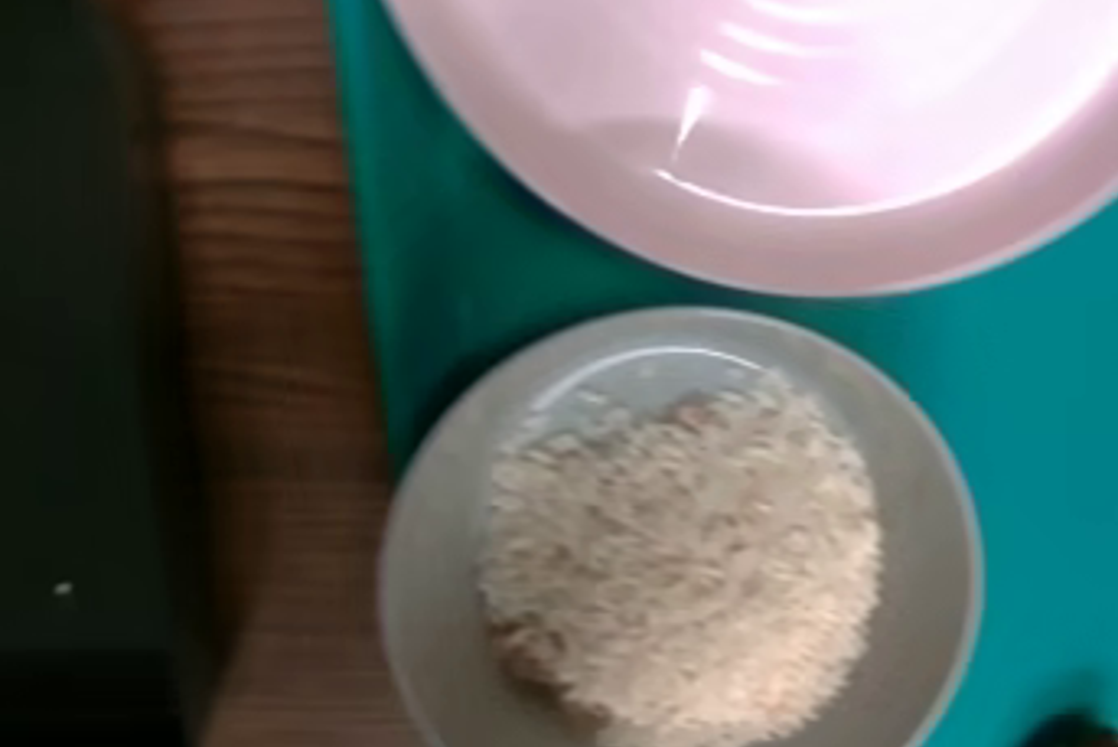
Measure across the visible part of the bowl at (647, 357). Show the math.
Physical span ~ 12.1 cm
Edge pixels: (382, 582), (979, 582)
Apparent span = 979 - 382 = 597 px
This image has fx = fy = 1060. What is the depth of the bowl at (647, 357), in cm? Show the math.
Depth = focal length * physical span / apparent span = 1060 * 12.1 / 597 = 21.5 cm
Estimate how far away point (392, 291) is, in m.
0.222
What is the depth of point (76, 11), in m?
0.212
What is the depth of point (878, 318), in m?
0.247
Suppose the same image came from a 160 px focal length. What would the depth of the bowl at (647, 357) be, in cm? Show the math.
Depth = focal length * physical span / apparent span = 160 * 12.1 / 597 = 3.2 cm
